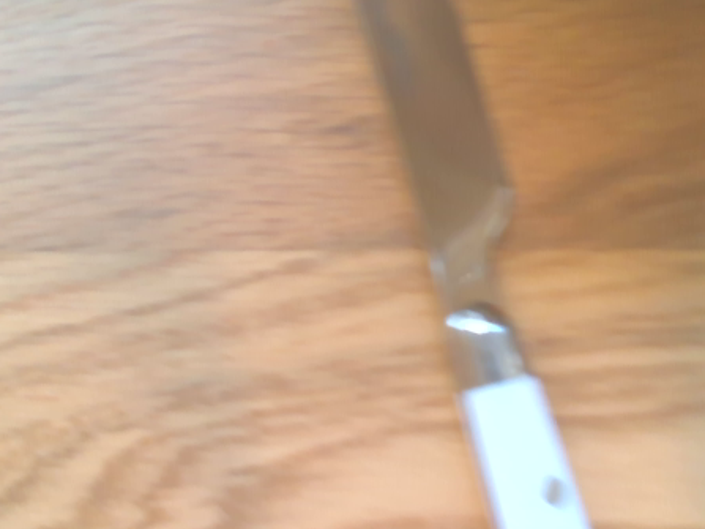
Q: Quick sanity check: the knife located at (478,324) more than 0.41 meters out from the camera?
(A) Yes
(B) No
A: B
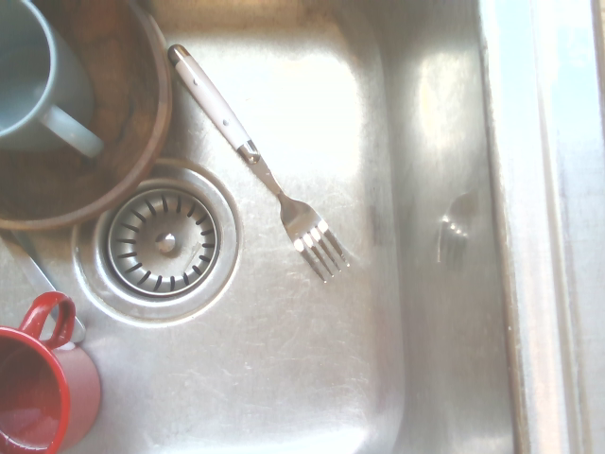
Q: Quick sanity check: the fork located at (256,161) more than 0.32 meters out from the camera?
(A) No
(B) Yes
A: B
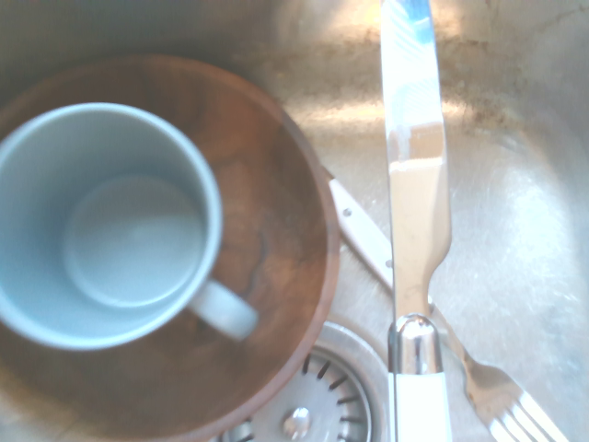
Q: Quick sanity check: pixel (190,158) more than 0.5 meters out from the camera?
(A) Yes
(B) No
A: B
